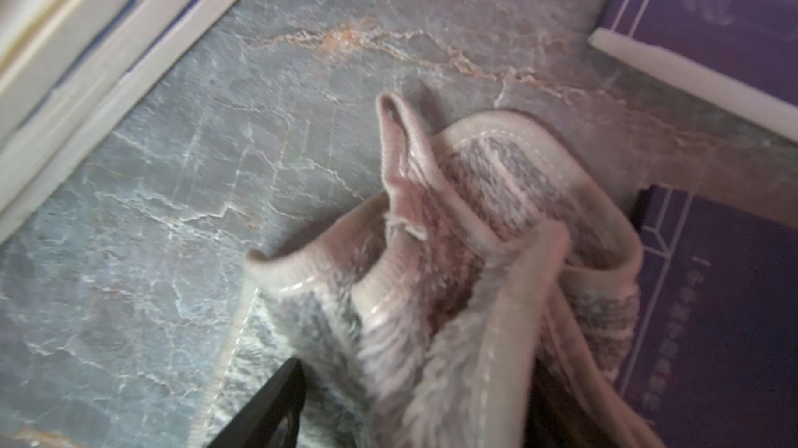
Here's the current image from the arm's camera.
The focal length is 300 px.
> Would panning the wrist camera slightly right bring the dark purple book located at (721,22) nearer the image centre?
yes
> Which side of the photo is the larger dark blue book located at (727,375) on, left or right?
right
